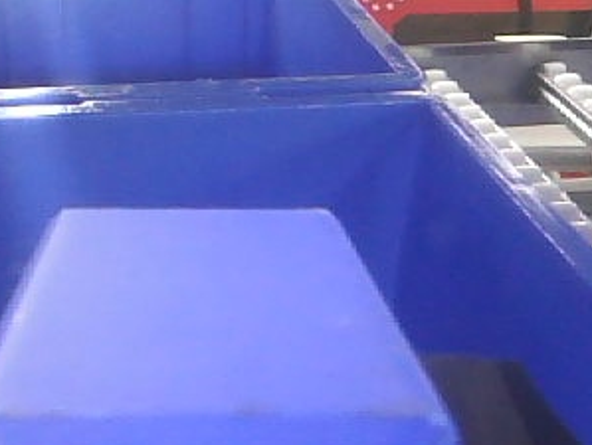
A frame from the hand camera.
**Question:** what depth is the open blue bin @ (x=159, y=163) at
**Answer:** 61.4cm

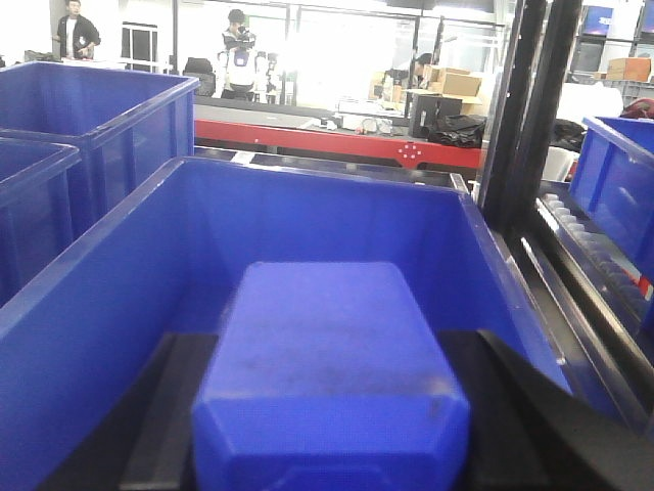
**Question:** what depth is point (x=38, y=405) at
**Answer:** 34.8cm

